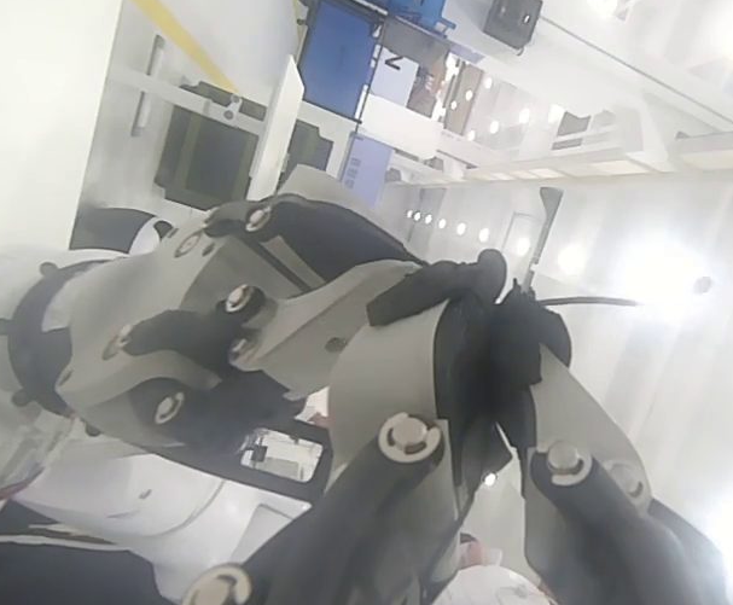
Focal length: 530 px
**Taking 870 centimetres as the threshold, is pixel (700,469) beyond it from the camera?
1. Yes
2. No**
2

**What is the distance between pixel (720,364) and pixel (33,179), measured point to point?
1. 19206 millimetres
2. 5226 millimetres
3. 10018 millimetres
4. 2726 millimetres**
2

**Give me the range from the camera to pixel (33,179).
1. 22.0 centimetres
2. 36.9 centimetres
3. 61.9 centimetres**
3

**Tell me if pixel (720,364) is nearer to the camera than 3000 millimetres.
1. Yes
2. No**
2

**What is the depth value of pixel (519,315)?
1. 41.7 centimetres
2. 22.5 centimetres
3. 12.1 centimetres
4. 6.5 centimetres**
3

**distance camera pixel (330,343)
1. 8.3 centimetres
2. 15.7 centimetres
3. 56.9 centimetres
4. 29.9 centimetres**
2

